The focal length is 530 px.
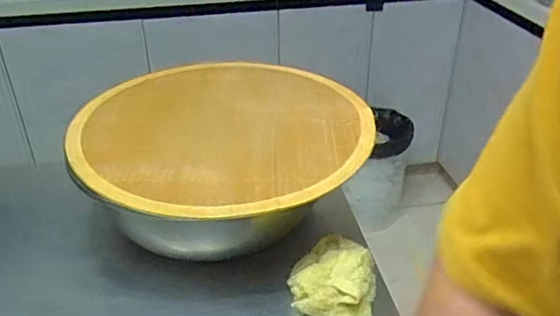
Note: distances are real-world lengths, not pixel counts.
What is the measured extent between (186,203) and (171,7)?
1.139 meters

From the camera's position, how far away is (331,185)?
54.6 centimetres

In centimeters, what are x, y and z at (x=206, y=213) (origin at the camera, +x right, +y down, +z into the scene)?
(-7.2, 5.4, 51.7)

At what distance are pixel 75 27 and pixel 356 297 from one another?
1354 mm

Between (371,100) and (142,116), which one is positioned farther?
(371,100)

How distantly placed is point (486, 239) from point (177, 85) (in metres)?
0.555

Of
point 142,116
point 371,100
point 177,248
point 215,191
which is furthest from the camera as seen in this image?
point 371,100

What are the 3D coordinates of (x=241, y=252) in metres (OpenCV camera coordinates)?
(-0.045, 0.110, 0.618)

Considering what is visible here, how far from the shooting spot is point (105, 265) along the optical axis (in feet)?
2.030

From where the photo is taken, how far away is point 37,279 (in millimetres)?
609

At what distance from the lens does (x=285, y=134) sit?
63.0cm

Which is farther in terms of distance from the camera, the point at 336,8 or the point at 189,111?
the point at 336,8

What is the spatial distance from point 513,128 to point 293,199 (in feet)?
0.950

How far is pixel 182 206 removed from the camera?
0.520 meters

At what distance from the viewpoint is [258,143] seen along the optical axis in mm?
616

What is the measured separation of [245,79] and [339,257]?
307mm

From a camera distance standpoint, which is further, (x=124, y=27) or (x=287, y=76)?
(x=124, y=27)

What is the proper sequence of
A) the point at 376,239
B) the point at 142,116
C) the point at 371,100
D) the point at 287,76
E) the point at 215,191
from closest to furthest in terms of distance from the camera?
1. the point at 215,191
2. the point at 142,116
3. the point at 287,76
4. the point at 371,100
5. the point at 376,239

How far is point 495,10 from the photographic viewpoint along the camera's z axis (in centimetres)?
177.4

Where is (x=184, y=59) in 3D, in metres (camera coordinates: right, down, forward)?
(-0.341, -0.353, 1.889)

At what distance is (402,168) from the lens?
6.164 feet

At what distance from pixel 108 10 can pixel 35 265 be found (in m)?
1.094

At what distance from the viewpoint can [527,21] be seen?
179.4 centimetres
